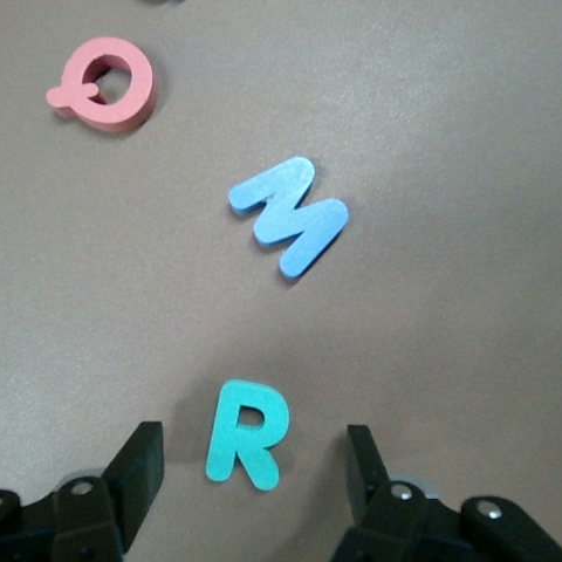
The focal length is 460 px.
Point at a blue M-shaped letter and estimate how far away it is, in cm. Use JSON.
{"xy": [290, 218], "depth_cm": 15.8}
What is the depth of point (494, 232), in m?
0.165
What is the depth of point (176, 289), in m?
0.163
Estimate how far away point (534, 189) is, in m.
0.166
